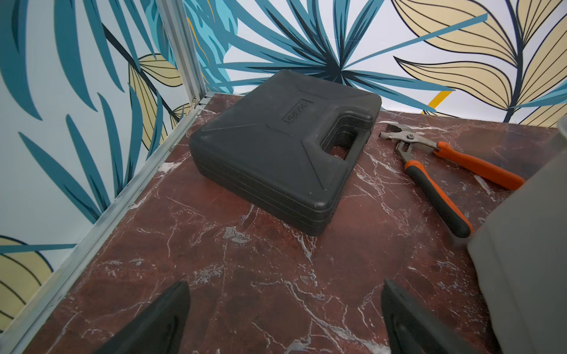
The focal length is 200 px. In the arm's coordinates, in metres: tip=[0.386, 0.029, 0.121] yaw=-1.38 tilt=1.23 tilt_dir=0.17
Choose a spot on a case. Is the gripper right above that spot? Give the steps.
Case: pixel (270, 147)
Where the gripper would land: (276, 329)
Error right in the picture ≈ -0.012 m
Error up in the picture ≈ 0.148 m
Picture right, in the arm's axes = (cos(yaw), sin(yaw)) = (cos(-1.38), sin(-1.38)) = (0.190, -0.982)
Picture up, in the arm's axes = (-sin(yaw), cos(yaw)) = (0.982, 0.190)
Move = error right × picture right + error up × picture up = -0.012 × (0.190, -0.982) + 0.148 × (0.982, 0.190) = (0.143, 0.040) m
Goal = tip + move = (0.386, 0.029) + (0.143, 0.040) = (0.529, 0.069) m
Length of the move = √(0.143² + 0.040²) = 0.148 m
Lined up (within 0.02 m)? 0.148 ≥ 0.02, so no
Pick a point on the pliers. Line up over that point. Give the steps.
Pliers: pixel (436, 193)
Where the gripper would land: (276, 329)
Error right in the picture ≈ 0.194 m
Error up in the picture ≈ 0.125 m
Picture right, in the arm's axes = (cos(yaw), sin(yaw)) = (cos(-1.38), sin(-1.38)) = (0.190, -0.982)
Picture up, in the arm's axes = (-sin(yaw), cos(yaw)) = (0.982, 0.190)
Move = error right × picture right + error up × picture up = 0.194 × (0.190, -0.982) + 0.125 × (0.982, 0.190) = (0.160, -0.167) m
Goal = tip + move = (0.386, 0.029) + (0.160, -0.167) = (0.546, -0.138) m
Length of the move = √(0.160² + (-0.167)²) = 0.231 m
Lined up already (within 0.02 m)? 0.231 ≥ 0.02, so no
